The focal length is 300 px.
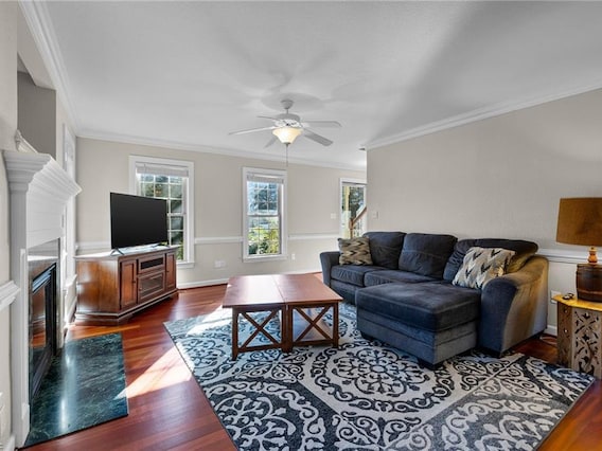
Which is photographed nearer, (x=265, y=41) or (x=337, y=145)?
(x=265, y=41)

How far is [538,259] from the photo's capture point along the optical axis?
285 cm

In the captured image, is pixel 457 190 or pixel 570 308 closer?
pixel 570 308

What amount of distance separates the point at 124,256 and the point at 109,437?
220cm

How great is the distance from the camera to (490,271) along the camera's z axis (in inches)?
104

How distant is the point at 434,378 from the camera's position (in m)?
2.14

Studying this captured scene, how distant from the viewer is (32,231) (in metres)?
1.67

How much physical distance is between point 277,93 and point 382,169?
2.45m

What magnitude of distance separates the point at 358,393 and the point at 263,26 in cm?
244

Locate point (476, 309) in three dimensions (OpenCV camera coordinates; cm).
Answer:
(145, 70, 248)

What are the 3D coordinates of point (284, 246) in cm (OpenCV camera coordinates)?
(-32, 40, 589)

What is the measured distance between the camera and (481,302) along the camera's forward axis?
8.16 ft

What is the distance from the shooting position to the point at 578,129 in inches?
109

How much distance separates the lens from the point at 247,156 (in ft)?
17.7

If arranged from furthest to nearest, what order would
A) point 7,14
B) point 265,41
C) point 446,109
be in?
point 446,109
point 265,41
point 7,14

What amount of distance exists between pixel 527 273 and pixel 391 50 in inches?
84.3

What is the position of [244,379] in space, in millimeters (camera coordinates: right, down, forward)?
(-401, 1095, 2153)

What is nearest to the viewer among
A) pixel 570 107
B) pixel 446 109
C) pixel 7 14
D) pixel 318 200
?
pixel 7 14

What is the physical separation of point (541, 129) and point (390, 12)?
2.27m

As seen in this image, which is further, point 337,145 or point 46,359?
point 337,145

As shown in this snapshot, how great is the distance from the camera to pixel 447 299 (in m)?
2.37

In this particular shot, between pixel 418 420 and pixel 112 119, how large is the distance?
14.1 ft

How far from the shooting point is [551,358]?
8.06 ft
